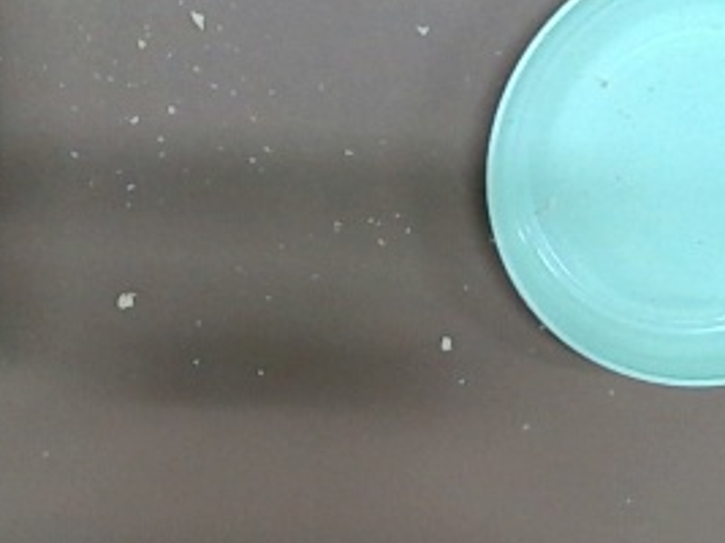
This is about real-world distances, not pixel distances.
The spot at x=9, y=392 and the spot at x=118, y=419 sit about 5.4cm from each other.
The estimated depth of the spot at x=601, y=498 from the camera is 52.8cm.
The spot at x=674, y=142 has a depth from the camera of 47.2cm.
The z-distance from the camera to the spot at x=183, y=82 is 46.2cm.
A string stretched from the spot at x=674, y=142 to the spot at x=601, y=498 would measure 17.9cm.
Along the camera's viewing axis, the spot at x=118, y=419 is 50.8cm out.
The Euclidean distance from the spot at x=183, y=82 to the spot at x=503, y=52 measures 14.2cm.
